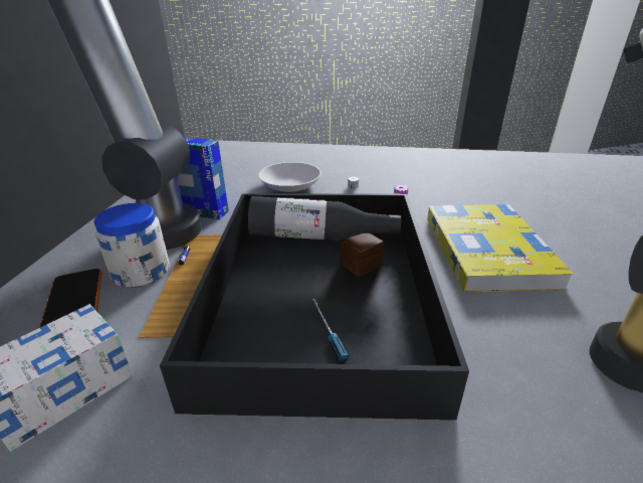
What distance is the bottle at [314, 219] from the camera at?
Approximately 23.5 inches
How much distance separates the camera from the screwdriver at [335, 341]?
Approximately 19.6 inches
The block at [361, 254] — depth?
Approximately 23.9 inches
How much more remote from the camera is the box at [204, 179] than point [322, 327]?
Approximately 9.0 inches
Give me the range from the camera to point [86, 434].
Approximately 16.3 inches
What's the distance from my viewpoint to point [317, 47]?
Approximately 105.5 inches
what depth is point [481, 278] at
Approximately 23.3 inches
